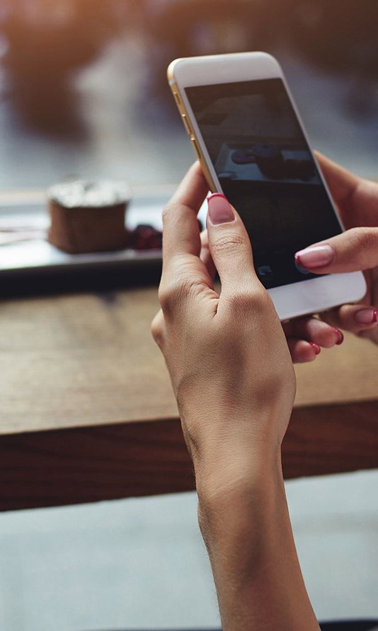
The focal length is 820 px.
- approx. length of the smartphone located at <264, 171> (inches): 6
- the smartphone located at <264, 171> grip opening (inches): 2
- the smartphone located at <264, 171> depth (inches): 17
